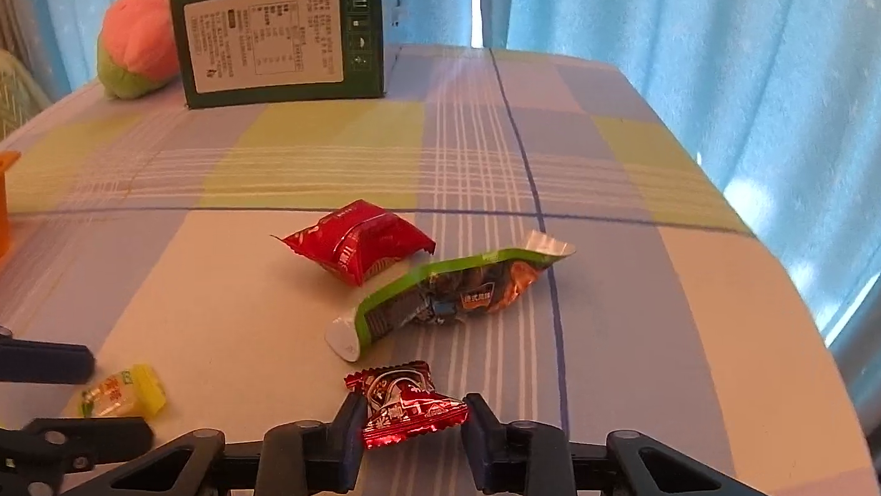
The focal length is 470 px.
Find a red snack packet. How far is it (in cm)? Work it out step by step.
Location: (359, 245)
Edges: (342, 207), (373, 275)
Size in the image = √((373 - 342)² + (275 - 207)²) = 75 px
True size ≈ 3.6 cm
Depth = focal length · true size / size in the image = 470 · 3.6 / 75 = 22.6 cm
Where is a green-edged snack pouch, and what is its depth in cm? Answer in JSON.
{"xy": [447, 298], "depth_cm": 19.3}
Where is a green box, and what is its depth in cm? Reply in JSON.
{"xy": [285, 39], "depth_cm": 36.5}
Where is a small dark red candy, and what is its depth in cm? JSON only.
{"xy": [408, 404], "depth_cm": 13.8}
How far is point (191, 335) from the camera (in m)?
0.206
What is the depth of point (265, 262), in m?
0.242
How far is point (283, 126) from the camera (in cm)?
36.4
